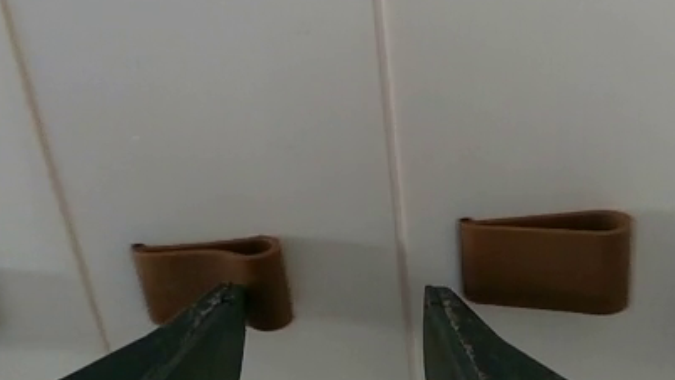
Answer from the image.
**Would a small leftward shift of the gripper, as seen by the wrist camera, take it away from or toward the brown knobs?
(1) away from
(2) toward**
(1)

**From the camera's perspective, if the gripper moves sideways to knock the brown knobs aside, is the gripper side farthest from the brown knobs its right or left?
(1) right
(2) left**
(2)

